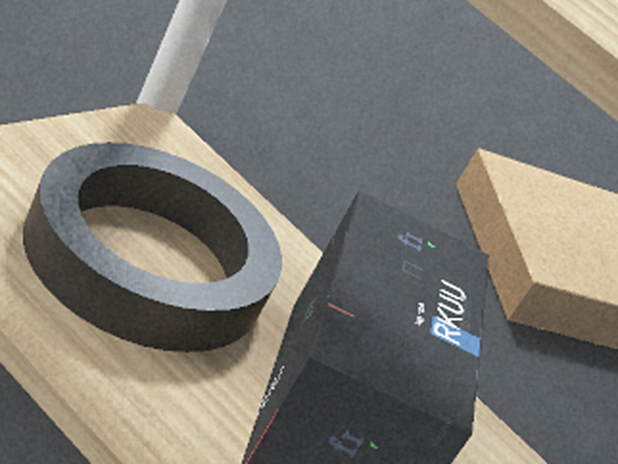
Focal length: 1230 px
Input: Point (73, 213) nearer to the lens than point (561, 440)? Write 1 for yes and 0 for no.
Output: 1
Input: Report the point-to-point distance between point (108, 211) and the box at pixel (373, 376). No need to be exact.
Output: 0.18 meters
Input: Estimate the distance from the camera to point (453, 100). No need to be exact.
Output: 0.85 meters
Input: In this picture, how far from the camera is the box at pixel (373, 376)? No need to be exact.
Output: 0.43 meters
Input: Does point (135, 232) sit beyond the 0.2 meters mark from the camera? Write 1 for yes and 0 for no.
Output: 1
